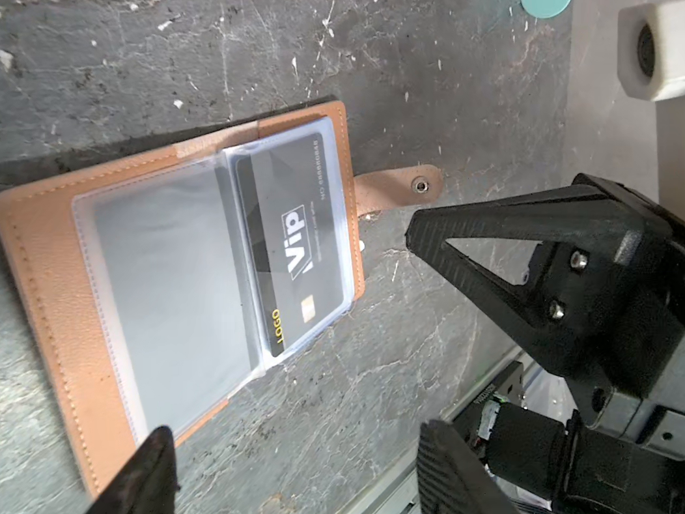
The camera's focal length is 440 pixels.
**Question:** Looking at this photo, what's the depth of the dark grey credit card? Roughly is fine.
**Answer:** about 19 cm

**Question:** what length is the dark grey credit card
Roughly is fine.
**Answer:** about 8 cm

